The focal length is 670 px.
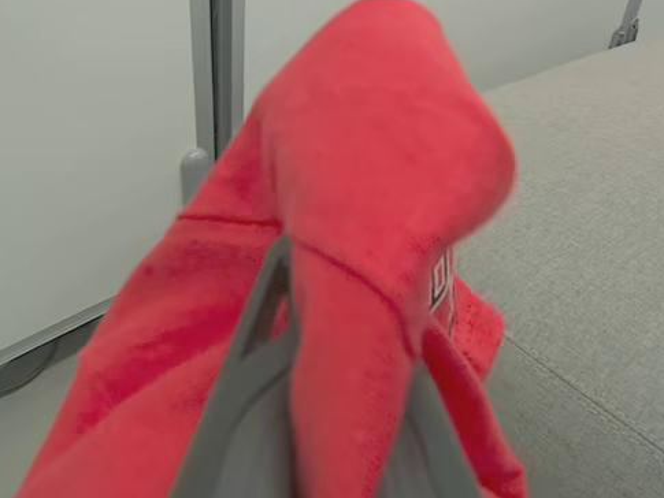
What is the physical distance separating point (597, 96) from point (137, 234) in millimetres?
555

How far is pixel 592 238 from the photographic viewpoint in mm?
493

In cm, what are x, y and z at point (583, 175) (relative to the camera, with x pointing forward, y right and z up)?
(55.9, 21.4, 6.2)

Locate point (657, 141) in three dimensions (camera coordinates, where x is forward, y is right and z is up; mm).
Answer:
(612, 304, 100)

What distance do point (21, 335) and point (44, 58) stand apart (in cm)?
32.5

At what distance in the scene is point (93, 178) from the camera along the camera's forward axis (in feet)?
2.429

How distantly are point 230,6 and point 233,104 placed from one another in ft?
0.408

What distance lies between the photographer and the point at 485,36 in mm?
1148

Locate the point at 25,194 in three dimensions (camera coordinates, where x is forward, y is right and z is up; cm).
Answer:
(69.1, -31.6, 5.6)

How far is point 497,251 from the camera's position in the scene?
0.489m

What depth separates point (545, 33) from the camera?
1.290 meters

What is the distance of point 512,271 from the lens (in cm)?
47.4

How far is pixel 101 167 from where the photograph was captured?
738mm

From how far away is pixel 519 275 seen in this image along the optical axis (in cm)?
47.1

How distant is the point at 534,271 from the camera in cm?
47.1

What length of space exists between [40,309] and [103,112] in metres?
0.243
